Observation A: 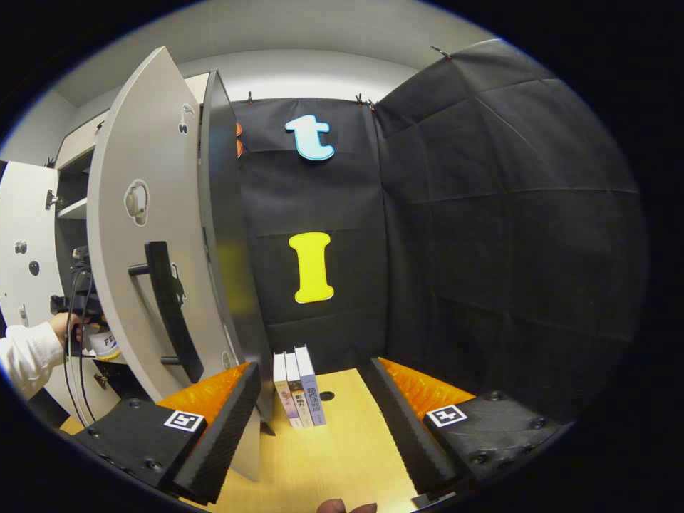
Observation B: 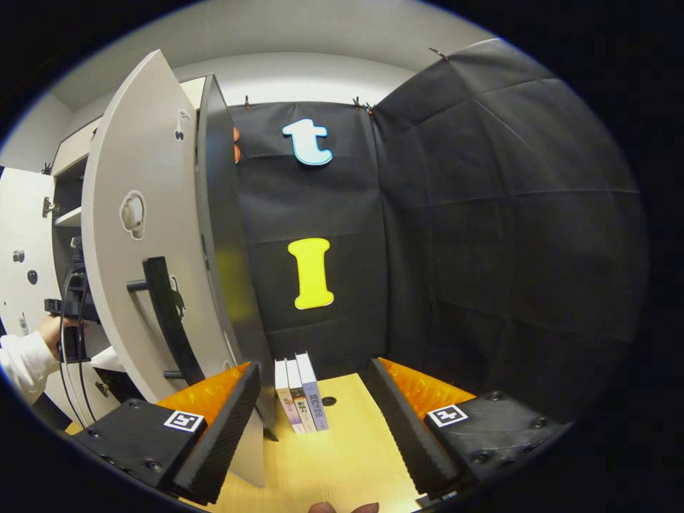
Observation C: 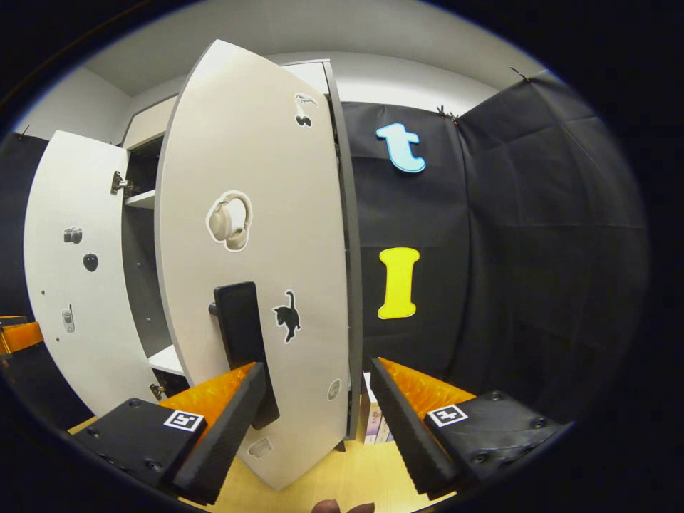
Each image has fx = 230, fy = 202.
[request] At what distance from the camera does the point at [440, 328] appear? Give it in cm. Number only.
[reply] 95.5
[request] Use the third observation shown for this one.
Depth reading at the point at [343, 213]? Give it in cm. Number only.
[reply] 34.1
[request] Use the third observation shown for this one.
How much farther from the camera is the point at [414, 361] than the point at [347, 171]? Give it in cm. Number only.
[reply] 60.7
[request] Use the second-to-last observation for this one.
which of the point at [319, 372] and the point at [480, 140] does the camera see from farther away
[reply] point at [319, 372]
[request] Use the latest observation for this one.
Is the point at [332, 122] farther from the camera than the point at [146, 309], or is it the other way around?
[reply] point at [146, 309]
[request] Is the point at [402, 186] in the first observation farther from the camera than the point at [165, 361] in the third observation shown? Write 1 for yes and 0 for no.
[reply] 1
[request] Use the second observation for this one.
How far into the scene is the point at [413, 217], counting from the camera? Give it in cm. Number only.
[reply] 89.7
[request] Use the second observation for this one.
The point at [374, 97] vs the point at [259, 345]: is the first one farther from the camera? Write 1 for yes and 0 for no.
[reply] 1
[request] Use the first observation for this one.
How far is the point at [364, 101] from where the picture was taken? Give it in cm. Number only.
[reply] 105.4
